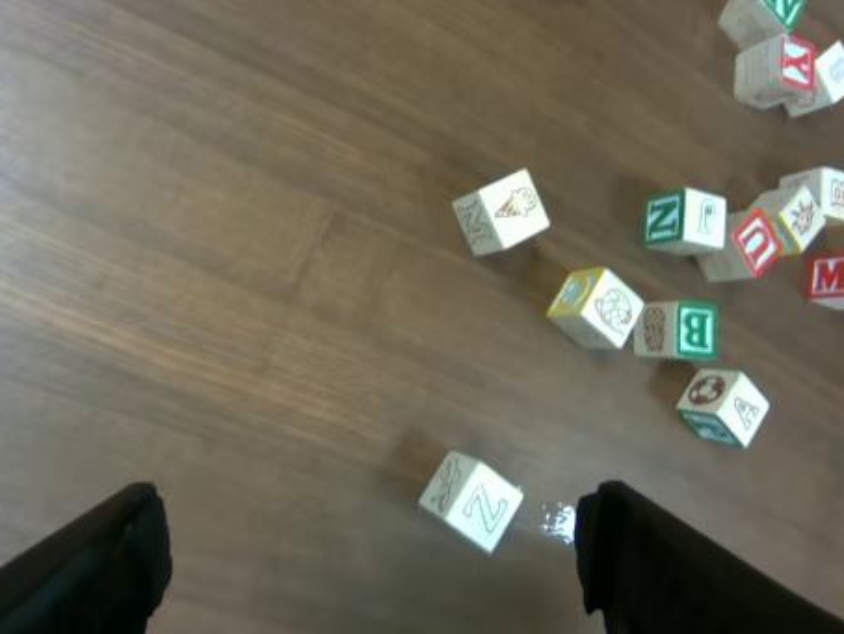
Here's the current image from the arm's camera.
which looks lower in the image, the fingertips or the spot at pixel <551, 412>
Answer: In the image, the fingertips appear lower than the spot at pixel <551, 412>.
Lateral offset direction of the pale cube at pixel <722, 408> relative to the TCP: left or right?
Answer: Right, no doubt.
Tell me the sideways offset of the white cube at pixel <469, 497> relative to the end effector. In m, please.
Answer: Best guess: 0.038 m right.
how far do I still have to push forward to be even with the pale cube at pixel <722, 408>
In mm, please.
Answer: 193 mm from the fingertips.
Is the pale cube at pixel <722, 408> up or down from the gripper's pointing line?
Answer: Move the gripper down.
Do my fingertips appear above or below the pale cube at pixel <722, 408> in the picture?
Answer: The fingertips appear below the pale cube at pixel <722, 408> in the picture.
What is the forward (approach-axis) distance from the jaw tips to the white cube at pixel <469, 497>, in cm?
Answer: Around 13.0 cm forward.
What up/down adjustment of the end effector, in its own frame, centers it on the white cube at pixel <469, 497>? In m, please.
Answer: Go 0.122 m down.
